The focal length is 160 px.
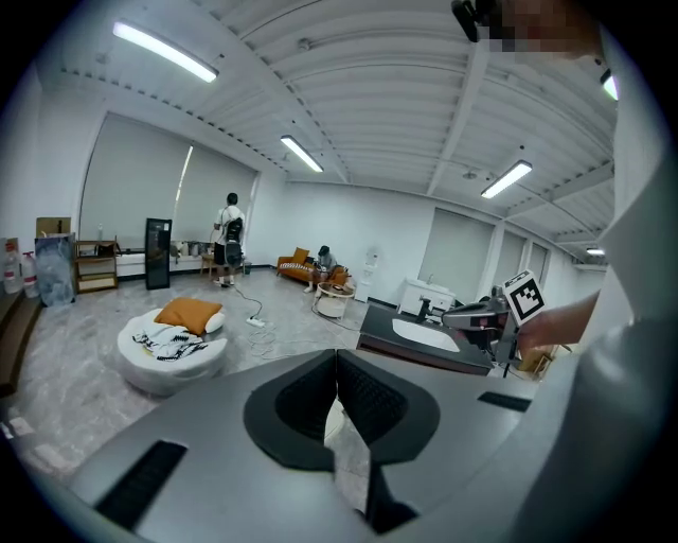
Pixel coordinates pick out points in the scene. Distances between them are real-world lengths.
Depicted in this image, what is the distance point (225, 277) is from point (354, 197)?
338.3 centimetres

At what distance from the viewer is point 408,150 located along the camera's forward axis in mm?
2028

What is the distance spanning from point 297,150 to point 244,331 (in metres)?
2.683

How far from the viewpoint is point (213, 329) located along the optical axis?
3.503 ft

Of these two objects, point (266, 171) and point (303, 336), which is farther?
point (266, 171)

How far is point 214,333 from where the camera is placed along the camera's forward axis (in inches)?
42.31

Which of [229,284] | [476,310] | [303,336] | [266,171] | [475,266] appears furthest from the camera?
[266,171]

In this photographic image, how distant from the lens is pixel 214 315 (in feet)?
3.716

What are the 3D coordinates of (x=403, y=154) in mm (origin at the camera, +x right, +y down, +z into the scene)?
(1138, -1974, 2189)

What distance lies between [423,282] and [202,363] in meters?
3.689

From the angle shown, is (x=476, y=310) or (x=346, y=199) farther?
(x=346, y=199)

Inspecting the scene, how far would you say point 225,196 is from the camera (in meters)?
2.926

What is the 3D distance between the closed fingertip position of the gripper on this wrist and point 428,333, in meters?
1.146

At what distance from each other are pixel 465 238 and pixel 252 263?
205.50 inches

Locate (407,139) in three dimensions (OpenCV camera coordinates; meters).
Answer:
(1.046, -1.923, 1.795)

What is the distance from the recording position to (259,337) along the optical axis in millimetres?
1576

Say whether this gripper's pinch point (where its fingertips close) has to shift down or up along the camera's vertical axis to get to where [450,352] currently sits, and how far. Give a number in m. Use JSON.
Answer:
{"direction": "down", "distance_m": 0.386}

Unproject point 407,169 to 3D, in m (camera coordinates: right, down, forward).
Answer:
(1.392, -1.989, 2.604)

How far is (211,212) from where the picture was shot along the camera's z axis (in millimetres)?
2744

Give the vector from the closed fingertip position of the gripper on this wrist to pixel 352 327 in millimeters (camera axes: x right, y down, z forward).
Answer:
(253, 768, 2208)

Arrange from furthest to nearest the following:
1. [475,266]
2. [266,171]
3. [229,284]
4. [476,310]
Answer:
1. [266,171]
2. [475,266]
3. [229,284]
4. [476,310]

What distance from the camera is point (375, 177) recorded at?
3352 millimetres

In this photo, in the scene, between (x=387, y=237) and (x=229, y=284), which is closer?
(x=229, y=284)

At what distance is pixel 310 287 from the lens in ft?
11.108

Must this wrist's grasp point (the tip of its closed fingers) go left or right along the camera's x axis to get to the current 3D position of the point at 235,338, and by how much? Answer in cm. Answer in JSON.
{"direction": "left", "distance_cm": 103.2}

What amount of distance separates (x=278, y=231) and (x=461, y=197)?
477.1 centimetres

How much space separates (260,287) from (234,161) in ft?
9.518
